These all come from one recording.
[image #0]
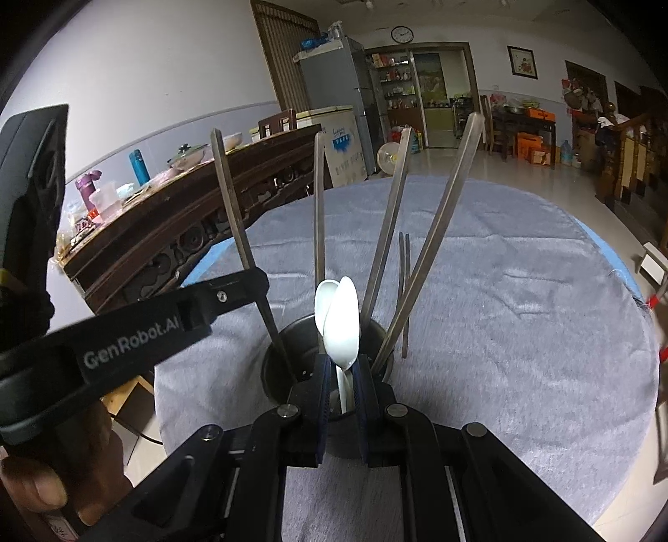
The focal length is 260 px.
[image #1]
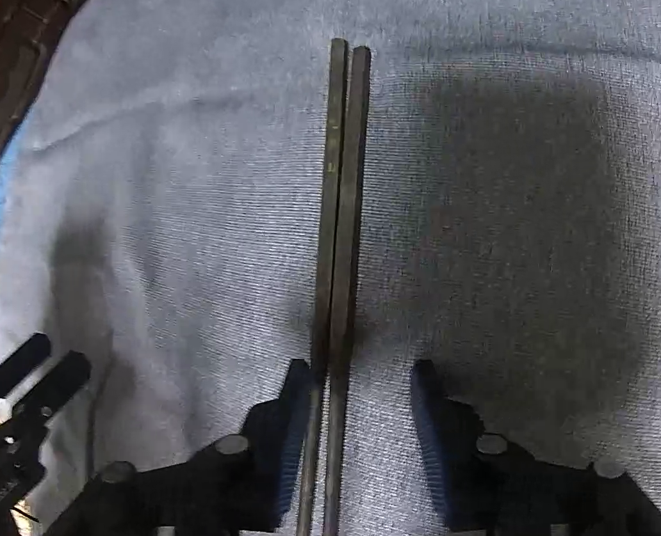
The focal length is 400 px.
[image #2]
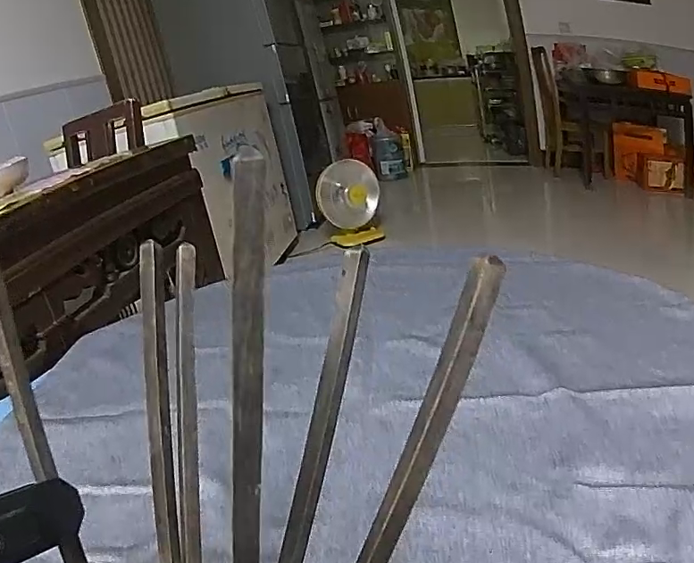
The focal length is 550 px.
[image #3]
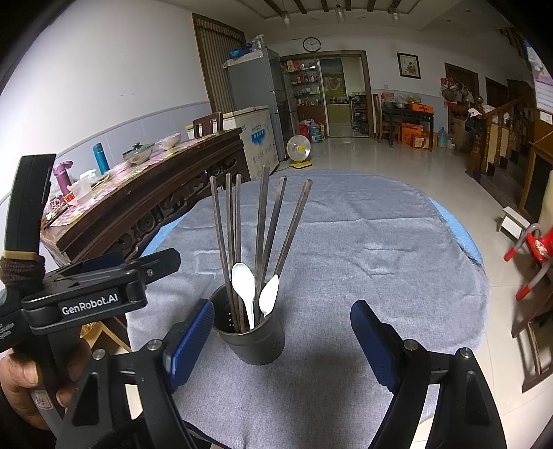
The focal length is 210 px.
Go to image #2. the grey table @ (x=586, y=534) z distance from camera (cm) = 28.5
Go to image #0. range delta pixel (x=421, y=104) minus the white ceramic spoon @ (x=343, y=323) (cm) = 321.3
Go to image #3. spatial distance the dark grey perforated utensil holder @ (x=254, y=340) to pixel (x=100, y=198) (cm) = 55.6
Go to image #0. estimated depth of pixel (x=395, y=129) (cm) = 339.9
